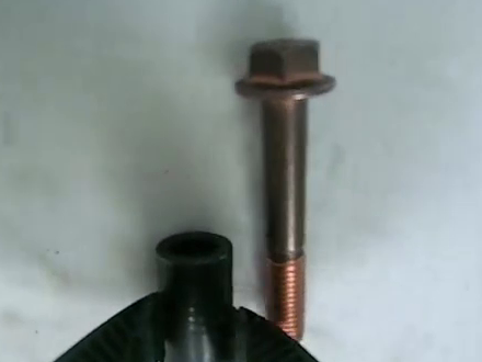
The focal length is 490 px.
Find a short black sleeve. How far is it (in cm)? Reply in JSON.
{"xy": [195, 270], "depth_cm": 12.4}
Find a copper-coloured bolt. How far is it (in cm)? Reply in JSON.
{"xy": [285, 180], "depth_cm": 13.3}
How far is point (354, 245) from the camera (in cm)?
15.6
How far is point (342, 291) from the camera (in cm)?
16.3
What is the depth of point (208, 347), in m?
0.13
